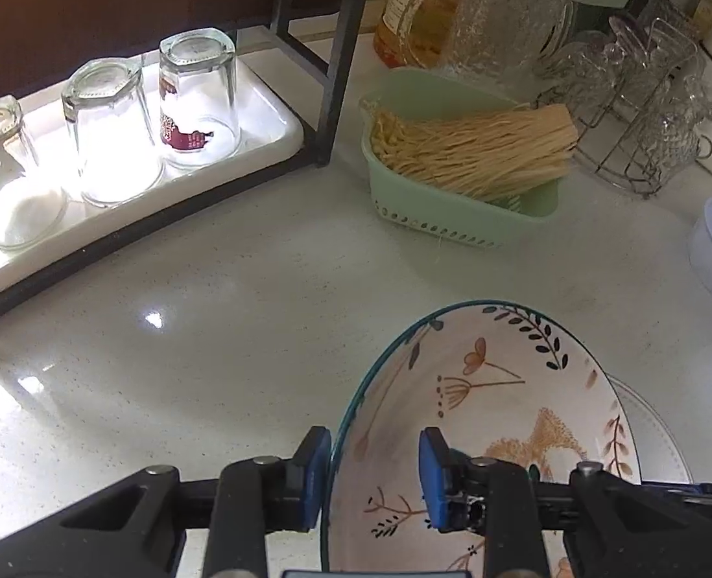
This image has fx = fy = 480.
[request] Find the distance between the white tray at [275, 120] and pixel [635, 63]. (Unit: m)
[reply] 0.332 meters
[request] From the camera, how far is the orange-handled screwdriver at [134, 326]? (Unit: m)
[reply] orange-handled screwdriver not visible
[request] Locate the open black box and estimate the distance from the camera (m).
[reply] not in view
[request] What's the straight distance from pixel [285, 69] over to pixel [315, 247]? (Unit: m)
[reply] 0.211 meters
